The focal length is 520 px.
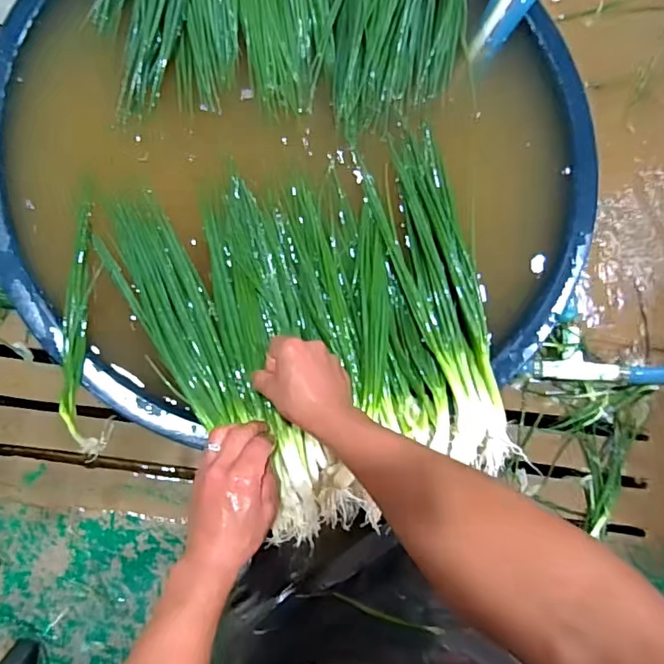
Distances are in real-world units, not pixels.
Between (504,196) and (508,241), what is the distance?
6.1 cm

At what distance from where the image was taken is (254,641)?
23.14 inches

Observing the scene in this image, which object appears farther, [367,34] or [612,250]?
[612,250]

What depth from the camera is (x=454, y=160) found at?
27.94 inches

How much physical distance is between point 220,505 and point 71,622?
102.7 centimetres

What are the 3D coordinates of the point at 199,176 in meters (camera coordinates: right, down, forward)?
(-0.171, -0.196, 0.642)

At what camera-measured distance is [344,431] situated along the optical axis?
1.481ft

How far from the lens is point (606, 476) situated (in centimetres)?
141.1

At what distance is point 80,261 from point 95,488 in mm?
852

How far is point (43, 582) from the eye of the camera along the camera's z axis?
1152 millimetres

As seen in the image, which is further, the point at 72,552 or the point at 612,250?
the point at 612,250

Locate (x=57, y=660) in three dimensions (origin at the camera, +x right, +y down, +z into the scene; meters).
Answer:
(-0.648, 0.771, 1.141)

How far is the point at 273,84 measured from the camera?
66.5cm

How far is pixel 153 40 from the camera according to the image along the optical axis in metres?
0.633

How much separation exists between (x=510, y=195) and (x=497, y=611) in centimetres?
52.2

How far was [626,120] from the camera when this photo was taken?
1540mm

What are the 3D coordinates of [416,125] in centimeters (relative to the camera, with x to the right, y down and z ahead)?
(10.1, -26.6, 69.8)

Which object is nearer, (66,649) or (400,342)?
(400,342)

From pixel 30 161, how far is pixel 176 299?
253 mm

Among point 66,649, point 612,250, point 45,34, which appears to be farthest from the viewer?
point 612,250

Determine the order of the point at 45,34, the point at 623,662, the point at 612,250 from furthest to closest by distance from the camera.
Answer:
the point at 612,250 > the point at 45,34 > the point at 623,662

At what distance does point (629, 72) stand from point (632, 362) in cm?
77.3

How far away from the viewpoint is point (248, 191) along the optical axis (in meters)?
0.647
